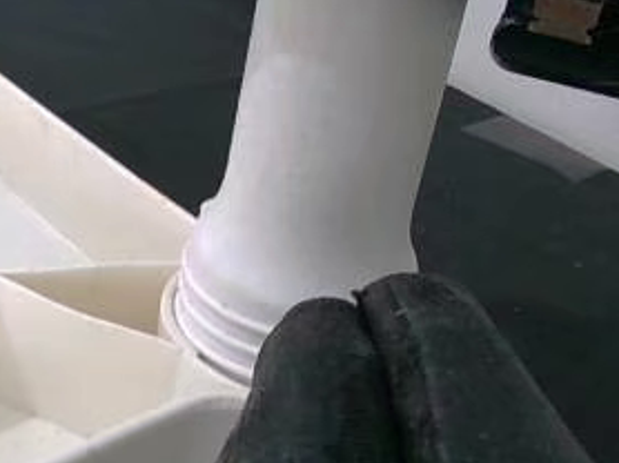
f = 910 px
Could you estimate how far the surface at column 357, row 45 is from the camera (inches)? roughly 5.1 inches
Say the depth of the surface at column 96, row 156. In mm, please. roughly 224 millimeters
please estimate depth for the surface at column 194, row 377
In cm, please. roughly 15.9 centimeters
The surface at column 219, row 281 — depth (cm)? roughly 16.2 centimeters
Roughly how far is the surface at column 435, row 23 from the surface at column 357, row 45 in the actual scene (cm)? roughly 1.2 centimeters
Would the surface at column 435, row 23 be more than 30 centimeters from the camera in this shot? no
